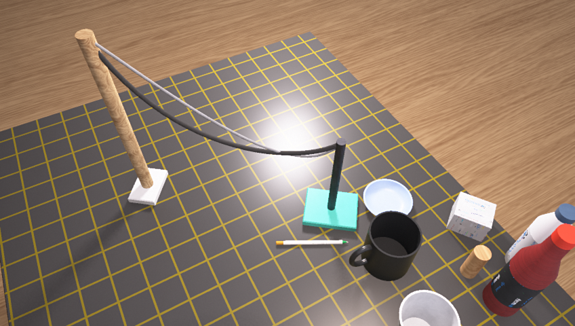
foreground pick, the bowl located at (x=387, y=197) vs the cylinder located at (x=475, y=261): The cylinder
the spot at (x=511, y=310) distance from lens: 700 mm
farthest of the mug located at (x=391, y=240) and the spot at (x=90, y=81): The spot at (x=90, y=81)
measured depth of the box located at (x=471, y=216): 785 mm
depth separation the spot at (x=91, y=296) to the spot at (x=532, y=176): 945 mm
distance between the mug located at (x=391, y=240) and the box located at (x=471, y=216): 152 mm
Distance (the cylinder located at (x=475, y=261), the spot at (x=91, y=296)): 663 mm
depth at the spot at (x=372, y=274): 763 mm
